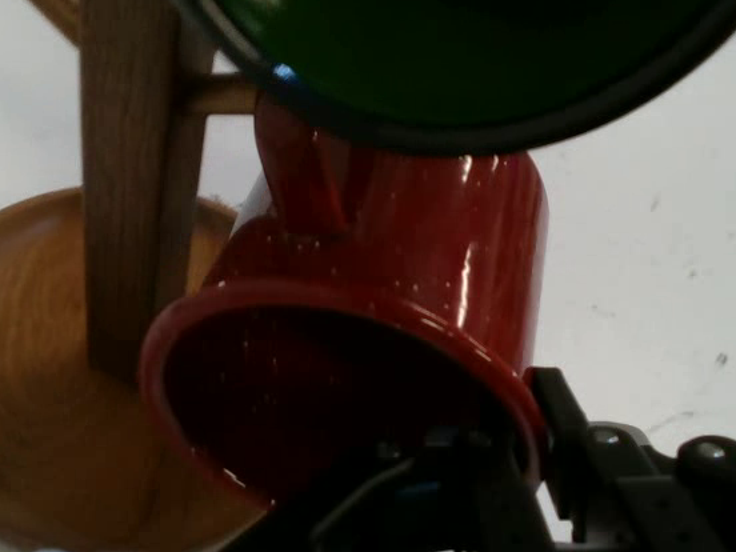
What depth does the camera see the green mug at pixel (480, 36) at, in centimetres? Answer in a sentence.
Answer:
I'd estimate 12.4 centimetres.
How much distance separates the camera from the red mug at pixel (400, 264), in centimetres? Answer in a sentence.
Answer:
The camera is 15.3 centimetres from the red mug at pixel (400, 264).
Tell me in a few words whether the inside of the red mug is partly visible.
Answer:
Yes, its opening faces the camera
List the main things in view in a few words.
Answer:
Red mug, green mug, wooden stand, black gripper, white surface
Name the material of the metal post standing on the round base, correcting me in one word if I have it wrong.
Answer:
Wood
